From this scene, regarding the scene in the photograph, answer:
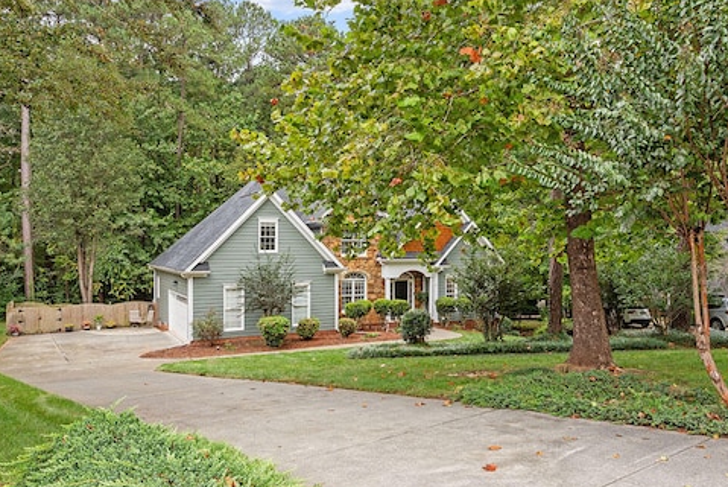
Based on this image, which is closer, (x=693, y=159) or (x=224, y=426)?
(x=693, y=159)

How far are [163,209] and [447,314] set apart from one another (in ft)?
54.9

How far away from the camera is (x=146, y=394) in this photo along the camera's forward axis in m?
9.45

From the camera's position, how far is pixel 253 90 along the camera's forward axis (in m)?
36.2

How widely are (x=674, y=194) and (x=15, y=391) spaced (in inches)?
377

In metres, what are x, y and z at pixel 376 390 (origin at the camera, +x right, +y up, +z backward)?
(0.19, -2.14, -8.60)

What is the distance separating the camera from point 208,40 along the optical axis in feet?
111

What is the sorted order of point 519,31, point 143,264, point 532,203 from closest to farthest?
point 519,31 → point 532,203 → point 143,264

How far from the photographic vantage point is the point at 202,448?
13.5 ft

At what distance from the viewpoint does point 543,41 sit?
241 inches

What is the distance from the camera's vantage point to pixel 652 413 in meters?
5.77

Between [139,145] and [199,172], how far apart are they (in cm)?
385

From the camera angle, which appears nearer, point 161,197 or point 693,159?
point 693,159

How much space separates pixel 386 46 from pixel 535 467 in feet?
17.0

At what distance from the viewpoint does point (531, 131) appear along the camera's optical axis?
6504 millimetres

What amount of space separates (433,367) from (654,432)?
18.4 ft

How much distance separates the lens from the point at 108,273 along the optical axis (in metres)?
28.1

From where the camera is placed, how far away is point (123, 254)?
2840cm

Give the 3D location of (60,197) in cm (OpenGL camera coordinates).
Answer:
(-1144, 175, -2325)

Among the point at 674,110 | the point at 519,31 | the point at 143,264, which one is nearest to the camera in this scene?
the point at 674,110

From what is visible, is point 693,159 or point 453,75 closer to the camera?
point 693,159

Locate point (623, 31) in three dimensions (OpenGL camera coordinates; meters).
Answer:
(2.50, 2.04, -5.52)

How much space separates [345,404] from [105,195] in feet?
64.0
